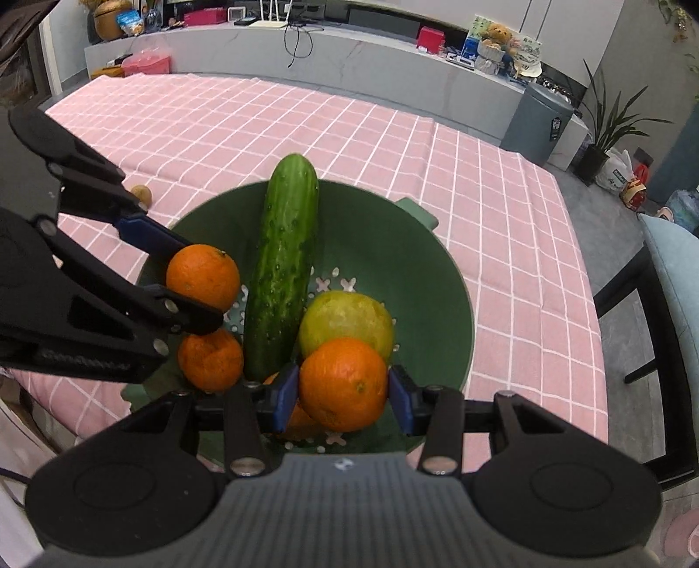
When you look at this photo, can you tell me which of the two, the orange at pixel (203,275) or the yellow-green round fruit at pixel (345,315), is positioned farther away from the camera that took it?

the yellow-green round fruit

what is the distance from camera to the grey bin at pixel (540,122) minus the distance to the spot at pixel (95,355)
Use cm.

102.7 centimeters

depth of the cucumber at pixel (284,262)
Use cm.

19.4 centimeters

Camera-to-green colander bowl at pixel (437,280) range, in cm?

20.8 centimeters

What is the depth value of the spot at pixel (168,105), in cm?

44.8 centimeters

